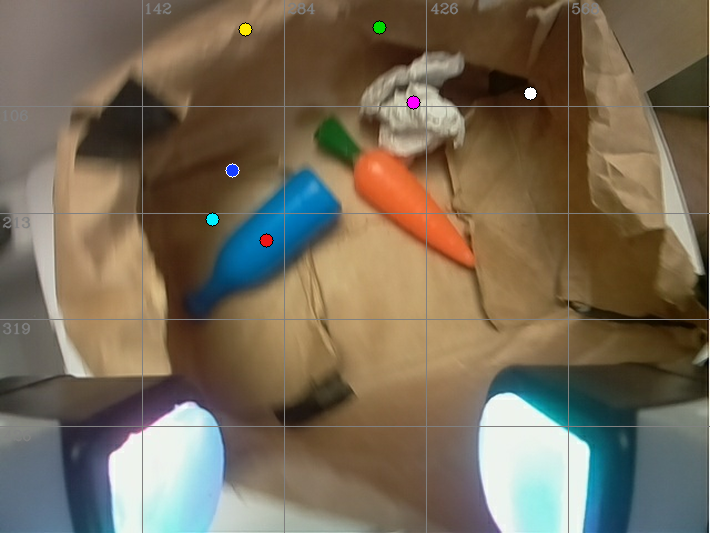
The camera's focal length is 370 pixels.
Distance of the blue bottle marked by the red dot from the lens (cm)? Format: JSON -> {"estimate_cm": 20.7}
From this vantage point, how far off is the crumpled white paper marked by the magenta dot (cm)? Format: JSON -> {"estimate_cm": 19.2}
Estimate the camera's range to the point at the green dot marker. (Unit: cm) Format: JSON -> {"estimate_cm": 18.2}
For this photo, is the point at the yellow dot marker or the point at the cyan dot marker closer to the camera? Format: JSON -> {"estimate": "point at the yellow dot marker"}
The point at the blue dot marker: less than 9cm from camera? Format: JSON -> {"estimate": false}
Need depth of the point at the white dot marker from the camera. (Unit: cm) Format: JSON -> {"estimate_cm": 22.0}
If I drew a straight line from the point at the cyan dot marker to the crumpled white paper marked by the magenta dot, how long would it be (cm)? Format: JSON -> {"estimate_cm": 14.0}
